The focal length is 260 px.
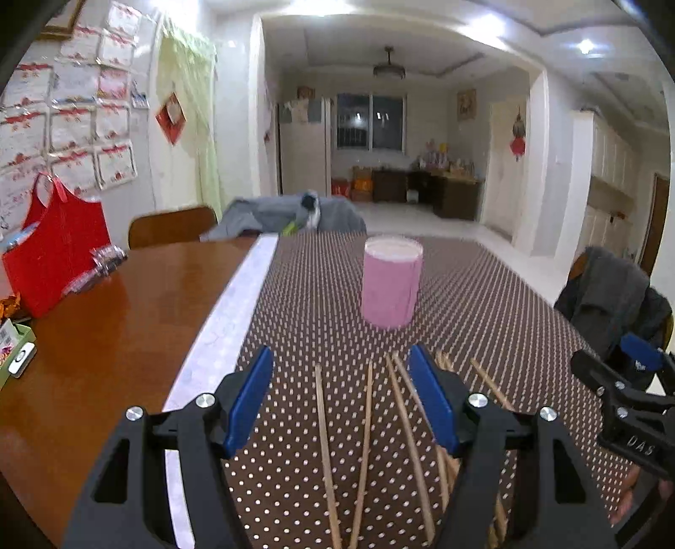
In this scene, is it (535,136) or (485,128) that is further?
(485,128)

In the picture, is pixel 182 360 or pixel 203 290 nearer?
pixel 182 360

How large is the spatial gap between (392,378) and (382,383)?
0.013 meters

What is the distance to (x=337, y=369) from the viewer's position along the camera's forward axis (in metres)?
0.290

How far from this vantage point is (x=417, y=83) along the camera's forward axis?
139.93 inches

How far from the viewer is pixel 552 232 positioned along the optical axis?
233.6 cm

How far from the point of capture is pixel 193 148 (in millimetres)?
1646

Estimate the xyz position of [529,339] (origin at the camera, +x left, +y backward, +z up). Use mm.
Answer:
(-299, -320, -90)

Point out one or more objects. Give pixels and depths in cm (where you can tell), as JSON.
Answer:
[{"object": "dotted cloth", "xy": [485, 296], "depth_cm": 43.2}, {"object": "red bag", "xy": [55, 249]}]

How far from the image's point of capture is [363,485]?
0.544 feet

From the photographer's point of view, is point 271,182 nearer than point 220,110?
No

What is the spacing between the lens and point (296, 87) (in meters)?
3.290

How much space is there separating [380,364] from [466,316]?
0.180 metres

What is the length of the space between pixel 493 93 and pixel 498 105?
0.755ft

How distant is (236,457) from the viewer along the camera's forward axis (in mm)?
183

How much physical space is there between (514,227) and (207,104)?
3.593 metres

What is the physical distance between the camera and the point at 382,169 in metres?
4.118

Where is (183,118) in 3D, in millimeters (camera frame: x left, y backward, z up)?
(1169, -1391, 1224)
